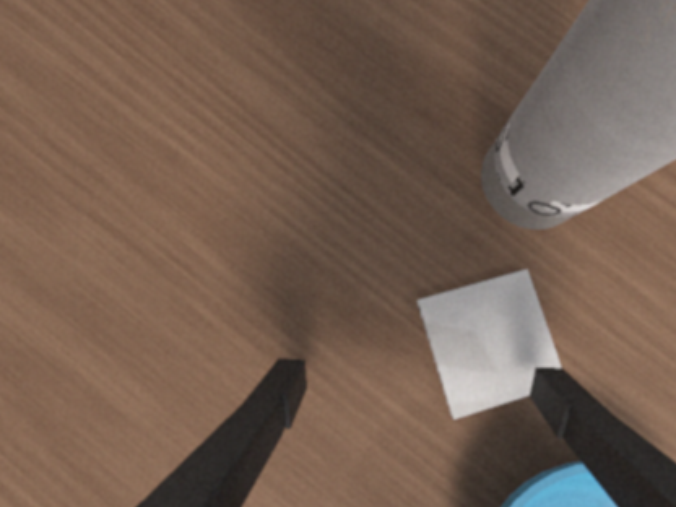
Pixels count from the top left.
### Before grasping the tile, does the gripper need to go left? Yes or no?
no

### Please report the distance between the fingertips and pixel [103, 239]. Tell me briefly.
Estimated at 14 cm.

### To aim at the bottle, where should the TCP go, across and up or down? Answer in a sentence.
Move the gripper 4 cm right and 9 cm up.

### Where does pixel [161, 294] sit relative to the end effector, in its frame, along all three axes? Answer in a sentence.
Travel 11 cm left, 3 cm up and 2 cm forward.

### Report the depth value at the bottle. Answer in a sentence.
The depth is 7 cm.

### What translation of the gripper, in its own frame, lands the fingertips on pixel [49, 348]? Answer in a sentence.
Go 15 cm left, 1 cm up and 1 cm forward.

